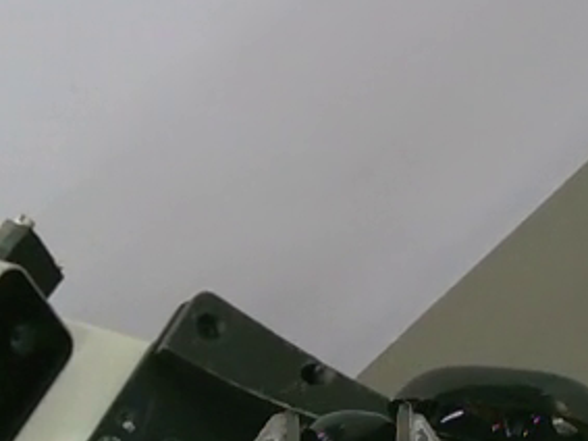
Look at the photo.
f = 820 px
How far is pixel x=360, y=373 to pixel x=549, y=217, in metres? No need to be exact. Just the number.
0.22

How far is pixel x=445, y=15 to pixel x=441, y=398, in metres? No need to be exact. Just the number.
0.60

How far is pixel x=549, y=206 to pixel x=329, y=82, in metres? No need to be exact. Just the number.
0.23

Need depth of pixel x=345, y=439 from the camera. (Unit: metres) No need to be exact. Just the number.
0.14

Pixel x=441, y=398 is how far from the camera, in metres? No need to be exact. Just the number.
0.17

Camera-to-pixel x=445, y=15 range, in metres? No need to be exact. Just the number.
0.72

Range to pixel x=360, y=373, in metres? No need to be exact. Just the number.
0.72

i need the depth for pixel x=549, y=217
(Unit: metres) No need to be exact. Just the number.
0.72

